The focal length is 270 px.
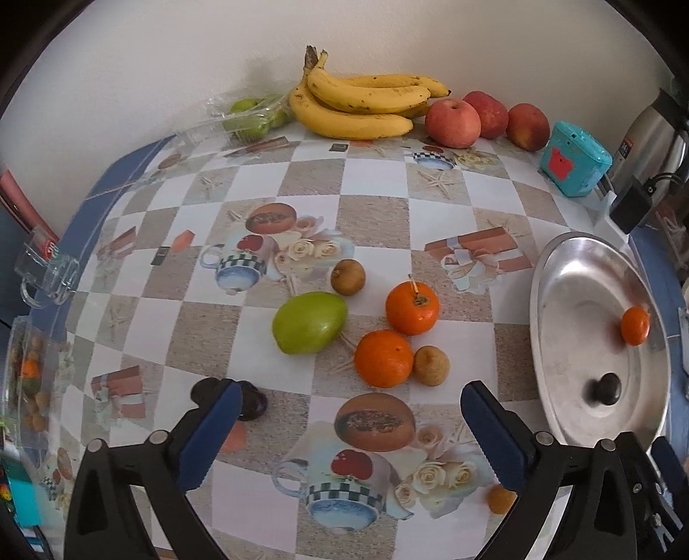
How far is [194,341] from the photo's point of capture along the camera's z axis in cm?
19.1

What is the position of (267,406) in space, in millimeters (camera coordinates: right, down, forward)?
(-57, 72, 168)

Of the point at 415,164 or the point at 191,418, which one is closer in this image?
the point at 191,418

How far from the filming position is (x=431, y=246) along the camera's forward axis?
8.47 inches

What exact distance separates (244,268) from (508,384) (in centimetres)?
23.4

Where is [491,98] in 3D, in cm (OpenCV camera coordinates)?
(20.8, -30.0, 25.7)

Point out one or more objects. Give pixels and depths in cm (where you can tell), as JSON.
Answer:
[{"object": "plain cream wall", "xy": [172, 65]}, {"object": "bench", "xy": [375, 207], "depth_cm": 23.6}]

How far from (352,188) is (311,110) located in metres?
0.146

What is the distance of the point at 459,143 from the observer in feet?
0.864

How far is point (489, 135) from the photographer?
0.288 m

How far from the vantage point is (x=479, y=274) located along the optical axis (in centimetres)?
20.2

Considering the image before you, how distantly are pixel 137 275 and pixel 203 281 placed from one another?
105mm

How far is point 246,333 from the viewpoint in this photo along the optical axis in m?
0.192

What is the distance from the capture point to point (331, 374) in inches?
6.95

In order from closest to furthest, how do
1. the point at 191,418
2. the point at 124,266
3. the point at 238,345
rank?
the point at 191,418 < the point at 238,345 < the point at 124,266

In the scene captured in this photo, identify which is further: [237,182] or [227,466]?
[237,182]

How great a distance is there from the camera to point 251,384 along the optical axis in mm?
165

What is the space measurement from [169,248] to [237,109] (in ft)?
0.909
